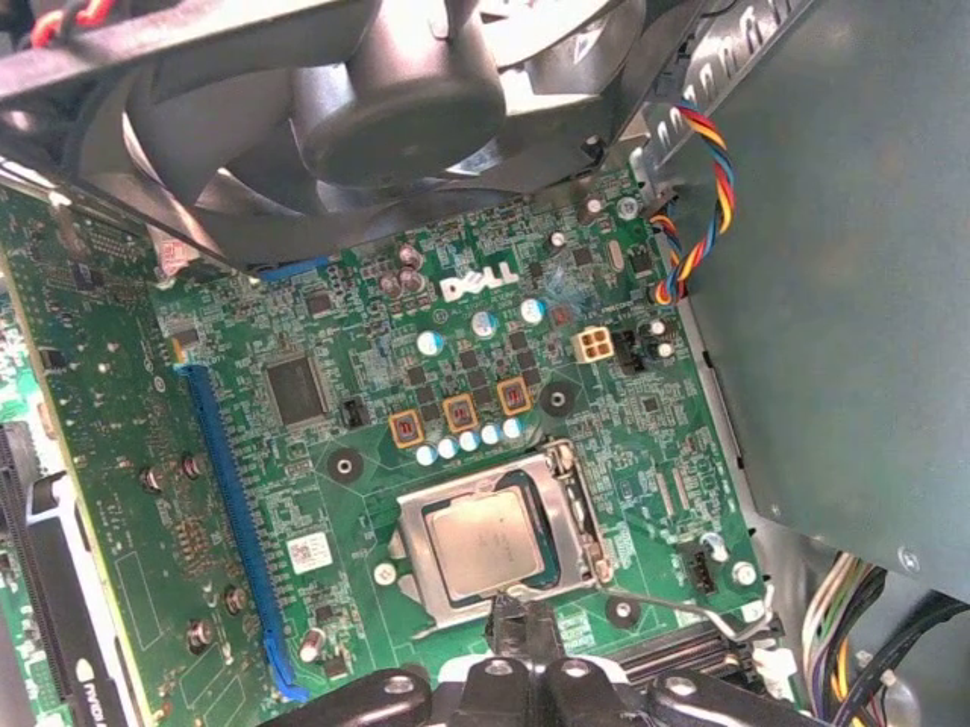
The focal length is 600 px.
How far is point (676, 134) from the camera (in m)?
0.187
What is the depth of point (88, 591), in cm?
12.8
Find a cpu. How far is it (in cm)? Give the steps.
Pixel: (481, 539)
Endpoints: (435, 558), (532, 527)
Size in the image = sqrt((532 - 435)**2 + (558 - 527)**2) = 102 px
Real size ~ 3.3 cm
Depth = focal length * real size / size in the image = 600 * 3.3 / 102 = 19.4 cm
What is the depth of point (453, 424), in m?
0.197
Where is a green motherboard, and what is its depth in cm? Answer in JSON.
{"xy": [500, 380], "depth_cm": 20.3}
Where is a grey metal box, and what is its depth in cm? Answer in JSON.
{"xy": [849, 302], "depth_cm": 13.6}
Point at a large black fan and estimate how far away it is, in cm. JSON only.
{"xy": [378, 108], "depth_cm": 9.2}
